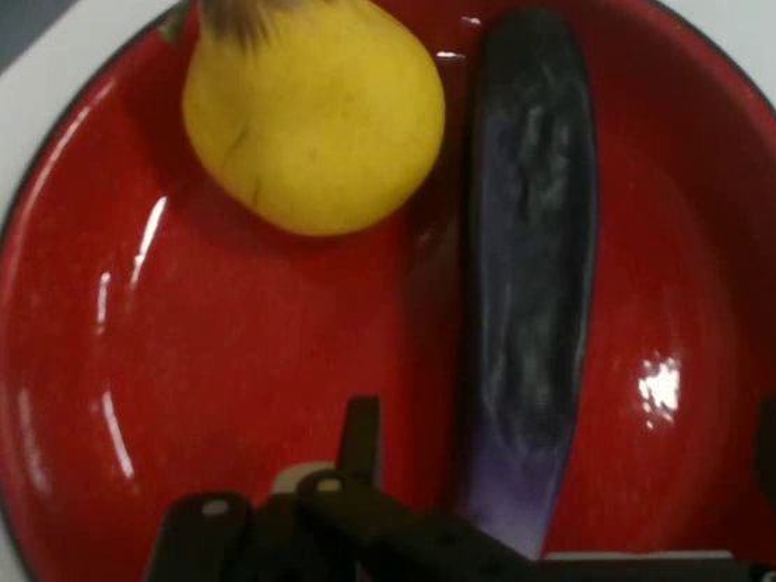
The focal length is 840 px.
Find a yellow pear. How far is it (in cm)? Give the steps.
Pixel: (315, 107)
Endpoints: (177, 5), (418, 186)
Apparent size = sqrt((418 - 177)^2 + (186 - 5)^2) = 301 px
Physical size: about 8.6 cm
Distance from the camera = focal length * physical size / apparent size = 840 * 8.6 / 301 = 24.0 cm
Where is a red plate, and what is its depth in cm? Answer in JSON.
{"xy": [210, 330], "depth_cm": 26.3}
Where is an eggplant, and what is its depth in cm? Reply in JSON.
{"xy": [532, 232], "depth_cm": 23.2}
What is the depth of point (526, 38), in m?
0.25
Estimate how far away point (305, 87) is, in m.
0.22
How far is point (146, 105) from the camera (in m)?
0.26
